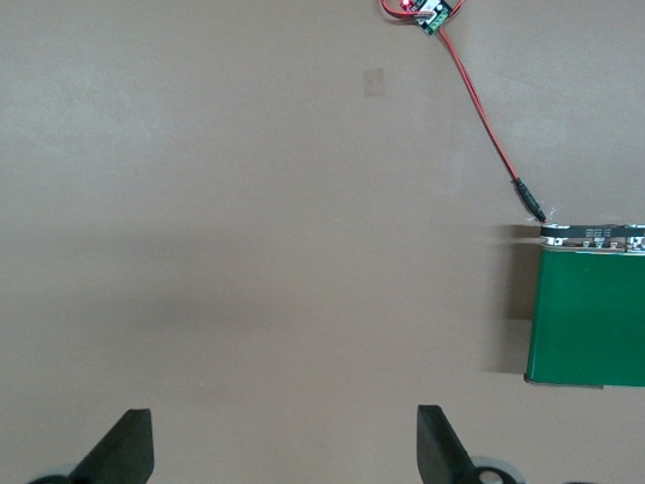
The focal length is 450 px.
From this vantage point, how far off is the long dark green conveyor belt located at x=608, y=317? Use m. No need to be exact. Roughly 0.48 m from the viewpoint.
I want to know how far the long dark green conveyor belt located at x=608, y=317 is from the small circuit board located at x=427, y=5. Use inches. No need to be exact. That's roughly 15 in.
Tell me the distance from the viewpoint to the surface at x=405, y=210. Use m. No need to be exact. About 0.54 m from the camera.
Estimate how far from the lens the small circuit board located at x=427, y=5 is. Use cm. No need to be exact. Estimated at 49 cm.
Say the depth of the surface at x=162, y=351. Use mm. Around 584 mm.
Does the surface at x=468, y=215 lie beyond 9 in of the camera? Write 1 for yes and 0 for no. 1
